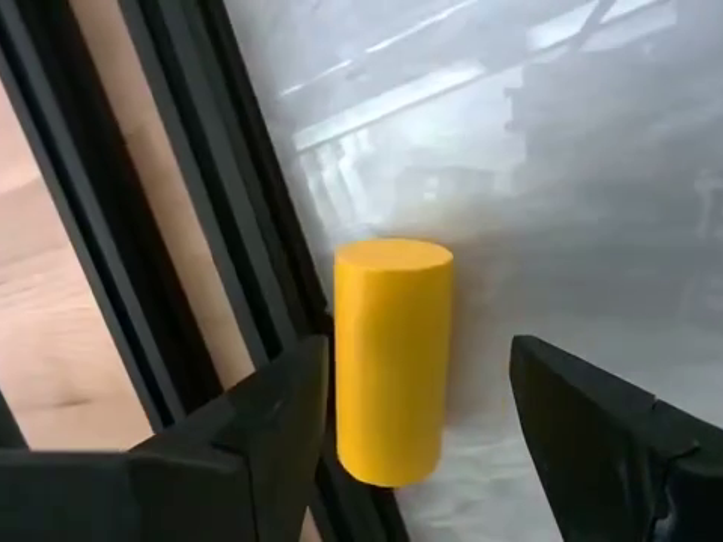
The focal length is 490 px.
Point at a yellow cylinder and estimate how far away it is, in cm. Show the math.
Pixel: (392, 357)
Opposite edges: (393, 238), (393, 487)
Size in pixels = 487 - 238 = 249 px
Physical size ≈ 6.4 cm
Depth = focal length * physical size / size in pixels = 490 * 6.4 / 249 = 12.6 cm
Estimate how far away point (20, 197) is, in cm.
19.1
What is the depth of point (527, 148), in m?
0.12
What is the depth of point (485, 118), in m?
0.12
